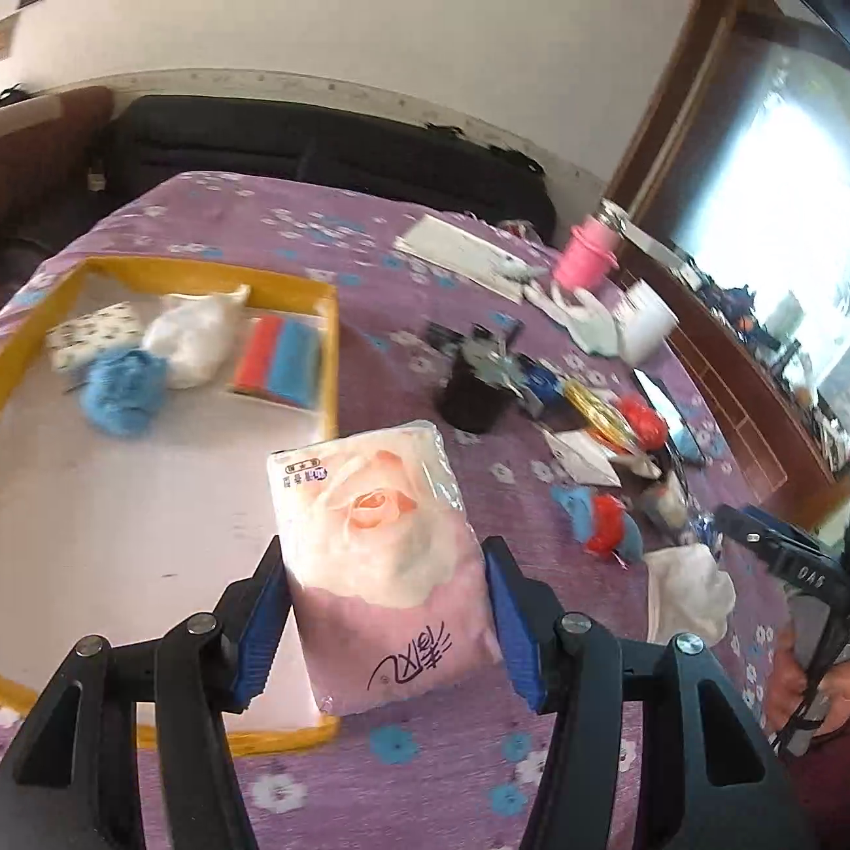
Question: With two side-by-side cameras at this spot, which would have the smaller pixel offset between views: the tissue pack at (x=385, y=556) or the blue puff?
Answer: the blue puff

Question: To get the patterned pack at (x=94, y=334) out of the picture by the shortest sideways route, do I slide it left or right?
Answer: left

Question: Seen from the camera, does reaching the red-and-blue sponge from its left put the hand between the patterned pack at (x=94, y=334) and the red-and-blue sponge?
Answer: yes

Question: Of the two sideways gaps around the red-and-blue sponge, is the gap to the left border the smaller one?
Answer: yes

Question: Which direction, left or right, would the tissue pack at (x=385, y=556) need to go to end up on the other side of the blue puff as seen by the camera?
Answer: left

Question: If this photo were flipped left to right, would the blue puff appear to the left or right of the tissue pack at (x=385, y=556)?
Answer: right

